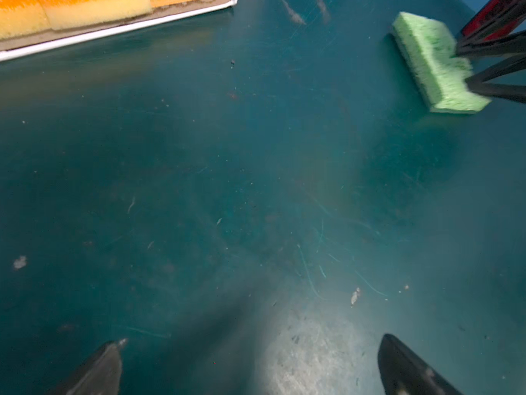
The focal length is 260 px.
lateral offset of the green sponge at x=430, y=55 from the gripper fingers?
A: 7.6 inches to the left B: 7.6 inches to the right
Answer:
B: 7.6 inches to the right
Up or down, going by the wrist camera, to point the end effector at the green sponge at x=430, y=55?
A: down B: up
Answer:
B: up
how far ahead along the gripper direction is the green sponge at x=430, y=55
A: 5.2 inches B: 9.4 inches
Answer:
B: 9.4 inches
